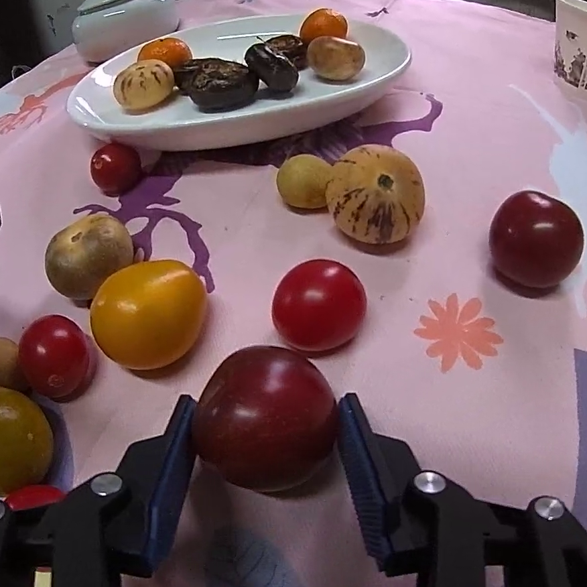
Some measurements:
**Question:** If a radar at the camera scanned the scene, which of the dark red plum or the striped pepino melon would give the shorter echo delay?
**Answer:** The dark red plum

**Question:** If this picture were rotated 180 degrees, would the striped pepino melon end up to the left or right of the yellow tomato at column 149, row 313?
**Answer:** Left

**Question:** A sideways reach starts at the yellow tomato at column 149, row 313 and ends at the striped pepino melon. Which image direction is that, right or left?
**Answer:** Right

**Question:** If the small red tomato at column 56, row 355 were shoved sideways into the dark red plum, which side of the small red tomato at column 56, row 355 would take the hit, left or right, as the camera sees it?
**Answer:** Right

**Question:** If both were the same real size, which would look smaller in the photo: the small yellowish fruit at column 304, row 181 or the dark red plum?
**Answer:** The small yellowish fruit

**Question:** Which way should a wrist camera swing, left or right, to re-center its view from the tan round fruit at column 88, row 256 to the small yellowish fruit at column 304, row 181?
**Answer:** Right

